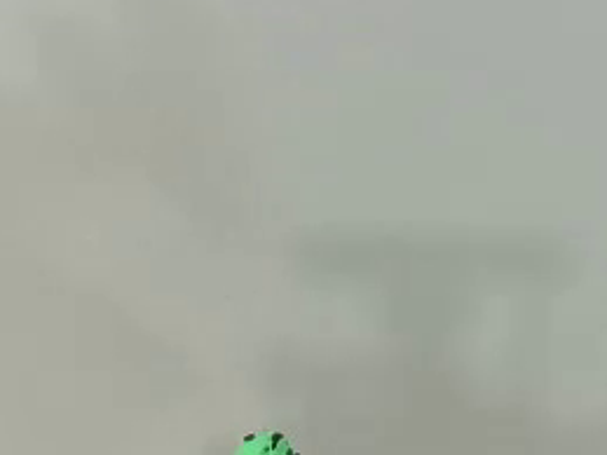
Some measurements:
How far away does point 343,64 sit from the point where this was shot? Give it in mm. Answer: 264 mm.
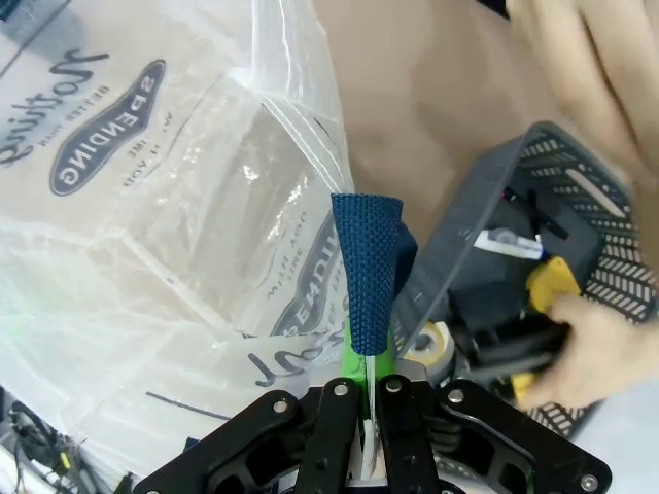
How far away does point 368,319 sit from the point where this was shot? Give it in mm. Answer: 112 mm.
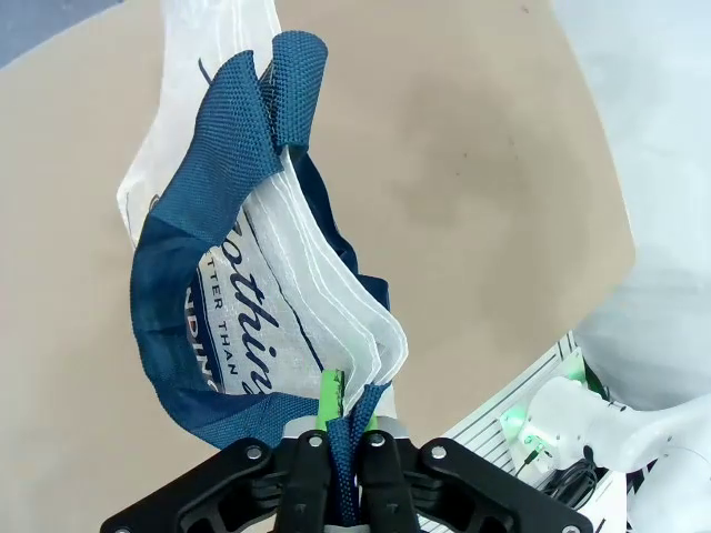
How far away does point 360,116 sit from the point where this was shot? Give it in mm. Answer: 408 mm.
